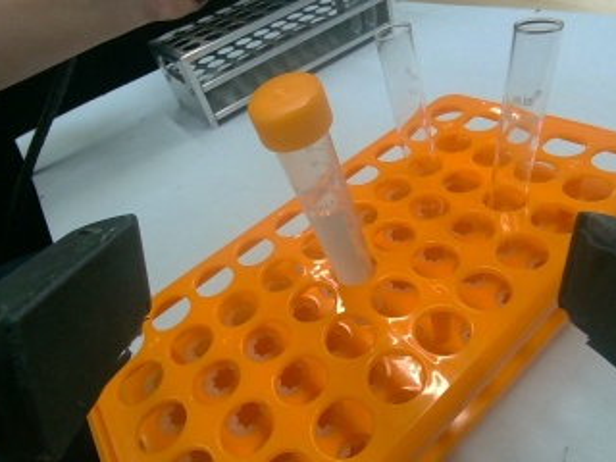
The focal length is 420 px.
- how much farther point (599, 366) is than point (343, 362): 2.4 cm
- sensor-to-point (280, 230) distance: 21.6 cm
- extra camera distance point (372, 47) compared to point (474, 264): 30.2 cm
